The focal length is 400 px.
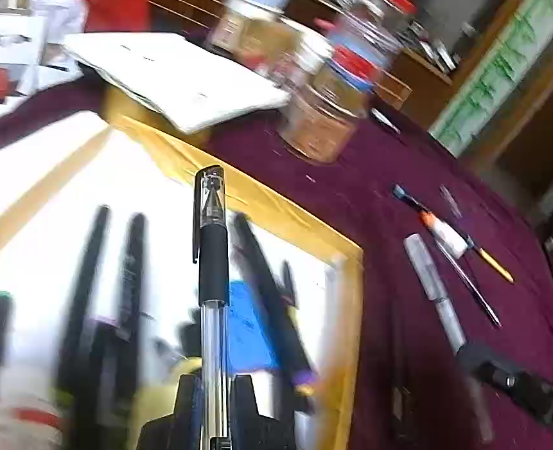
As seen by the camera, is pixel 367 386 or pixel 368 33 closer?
pixel 367 386

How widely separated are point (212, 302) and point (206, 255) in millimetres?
17

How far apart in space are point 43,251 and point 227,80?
0.260m

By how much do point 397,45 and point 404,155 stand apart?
19.2cm

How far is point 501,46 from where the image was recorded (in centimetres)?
116.2

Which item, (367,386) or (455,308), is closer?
(367,386)

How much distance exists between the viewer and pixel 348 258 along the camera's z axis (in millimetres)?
323

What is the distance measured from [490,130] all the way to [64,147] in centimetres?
147.5

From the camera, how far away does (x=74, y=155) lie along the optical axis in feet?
0.789

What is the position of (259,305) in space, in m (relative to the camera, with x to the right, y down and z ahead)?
(-0.011, 0.053, 0.257)

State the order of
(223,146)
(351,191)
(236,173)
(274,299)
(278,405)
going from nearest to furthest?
(278,405) < (274,299) < (236,173) < (223,146) < (351,191)

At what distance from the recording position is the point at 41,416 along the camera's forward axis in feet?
0.428

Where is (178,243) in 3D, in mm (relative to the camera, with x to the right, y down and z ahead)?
(-69, 13, 275)

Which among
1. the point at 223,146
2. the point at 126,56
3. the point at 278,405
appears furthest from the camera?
the point at 223,146

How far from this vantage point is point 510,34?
1119mm

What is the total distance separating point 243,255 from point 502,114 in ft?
4.644

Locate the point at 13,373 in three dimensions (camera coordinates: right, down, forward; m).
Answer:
(-0.133, 0.073, 0.159)

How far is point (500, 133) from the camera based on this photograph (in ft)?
4.176

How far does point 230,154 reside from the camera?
0.402 meters

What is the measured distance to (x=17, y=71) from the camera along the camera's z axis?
0.630 metres

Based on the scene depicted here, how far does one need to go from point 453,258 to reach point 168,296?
39.7 cm

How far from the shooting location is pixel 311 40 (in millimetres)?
467

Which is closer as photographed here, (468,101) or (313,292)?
(313,292)
